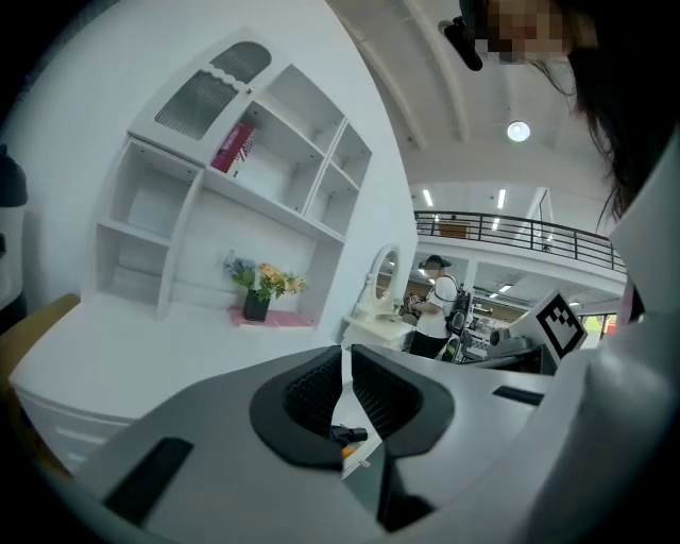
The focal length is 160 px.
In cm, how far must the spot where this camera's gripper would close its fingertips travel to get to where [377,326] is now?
139.4

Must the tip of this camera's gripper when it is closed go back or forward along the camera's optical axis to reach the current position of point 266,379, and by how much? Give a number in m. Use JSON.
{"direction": "back", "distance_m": 0.047}

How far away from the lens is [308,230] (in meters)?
0.810

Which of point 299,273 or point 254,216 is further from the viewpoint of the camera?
point 299,273

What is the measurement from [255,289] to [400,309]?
1957mm

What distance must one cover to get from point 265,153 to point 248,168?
0.122 metres

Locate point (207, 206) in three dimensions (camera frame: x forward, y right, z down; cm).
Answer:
(53.5, -57.0, -27.1)

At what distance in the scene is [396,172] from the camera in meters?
1.638

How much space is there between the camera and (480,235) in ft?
11.291

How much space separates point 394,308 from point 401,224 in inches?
44.03

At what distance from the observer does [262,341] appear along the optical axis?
535 mm

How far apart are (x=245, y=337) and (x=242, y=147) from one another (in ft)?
2.345

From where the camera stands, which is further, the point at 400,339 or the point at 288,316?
the point at 400,339

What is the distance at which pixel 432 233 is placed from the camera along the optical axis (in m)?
4.451

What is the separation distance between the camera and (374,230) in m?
1.499

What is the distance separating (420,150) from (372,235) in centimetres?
497.7

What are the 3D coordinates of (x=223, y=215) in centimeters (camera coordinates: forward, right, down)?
(59.4, -52.6, -24.5)

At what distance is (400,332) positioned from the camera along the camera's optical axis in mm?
1413

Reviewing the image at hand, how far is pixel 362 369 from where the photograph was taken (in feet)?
0.297

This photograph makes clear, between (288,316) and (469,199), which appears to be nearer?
(288,316)

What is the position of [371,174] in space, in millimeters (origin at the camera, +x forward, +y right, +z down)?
(1294, 257, -855)

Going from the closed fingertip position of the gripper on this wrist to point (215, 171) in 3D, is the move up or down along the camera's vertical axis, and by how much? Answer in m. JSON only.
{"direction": "up", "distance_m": 0.364}

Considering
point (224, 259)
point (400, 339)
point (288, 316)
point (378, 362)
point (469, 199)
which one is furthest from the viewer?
point (469, 199)

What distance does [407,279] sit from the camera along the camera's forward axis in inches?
99.00

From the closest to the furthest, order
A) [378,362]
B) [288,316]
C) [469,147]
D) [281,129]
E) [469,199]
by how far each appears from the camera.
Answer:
[378,362] < [281,129] < [288,316] < [469,147] < [469,199]

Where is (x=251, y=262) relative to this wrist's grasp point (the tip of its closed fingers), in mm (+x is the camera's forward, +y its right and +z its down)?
(593, -442, -89)

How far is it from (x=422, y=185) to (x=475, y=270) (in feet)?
11.424
